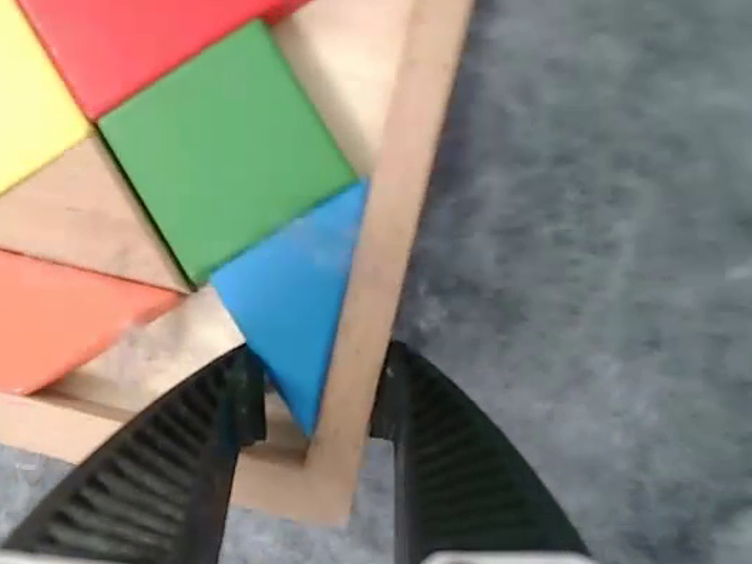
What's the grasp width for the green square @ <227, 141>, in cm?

4.1 centimetres

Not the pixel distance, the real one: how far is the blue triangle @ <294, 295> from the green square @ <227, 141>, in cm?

3.5 centimetres

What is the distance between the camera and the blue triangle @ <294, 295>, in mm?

136 millimetres

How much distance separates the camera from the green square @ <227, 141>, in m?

0.135 metres

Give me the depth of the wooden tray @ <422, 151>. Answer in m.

0.128 metres

